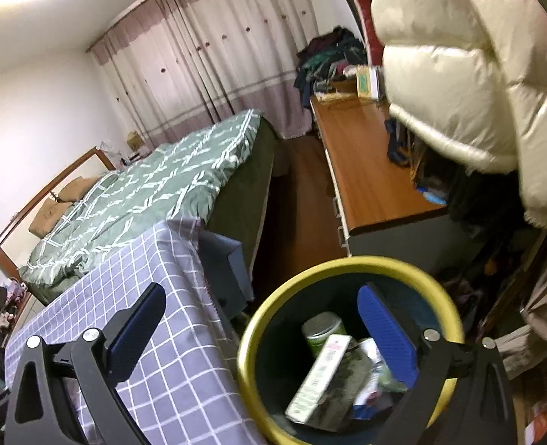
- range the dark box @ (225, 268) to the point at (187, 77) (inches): 112
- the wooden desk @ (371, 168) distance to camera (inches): 26
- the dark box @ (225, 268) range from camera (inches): 21
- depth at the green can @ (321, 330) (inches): 11
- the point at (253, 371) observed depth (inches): 9
